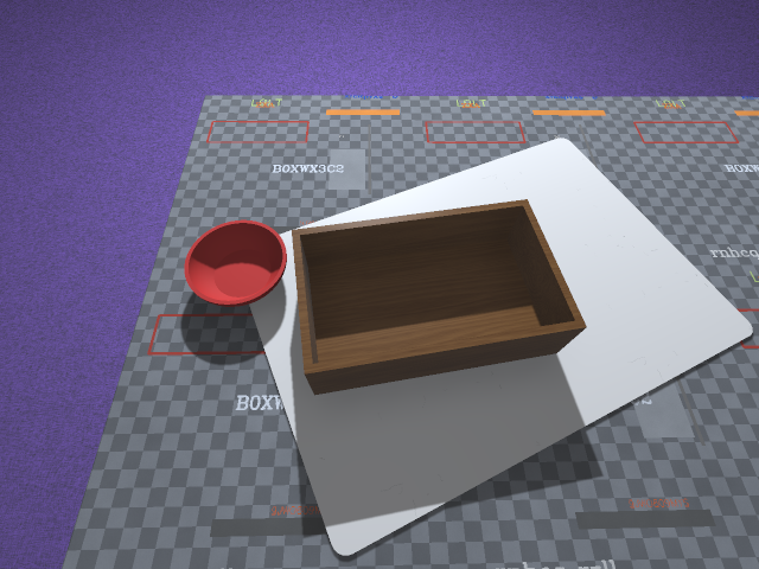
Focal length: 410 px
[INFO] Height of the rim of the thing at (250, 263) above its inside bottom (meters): 0.02
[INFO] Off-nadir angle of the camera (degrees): 30
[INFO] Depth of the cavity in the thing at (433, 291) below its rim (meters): 0.05
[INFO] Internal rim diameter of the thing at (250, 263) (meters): 0.09
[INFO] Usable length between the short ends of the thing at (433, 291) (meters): 0.20
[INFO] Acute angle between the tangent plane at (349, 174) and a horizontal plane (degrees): 0
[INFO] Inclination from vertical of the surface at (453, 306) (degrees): 90
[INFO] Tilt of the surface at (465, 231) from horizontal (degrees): 90
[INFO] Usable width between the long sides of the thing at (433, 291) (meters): 0.12
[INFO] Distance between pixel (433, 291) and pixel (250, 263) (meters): 0.18
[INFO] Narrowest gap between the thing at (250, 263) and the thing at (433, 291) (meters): 0.01
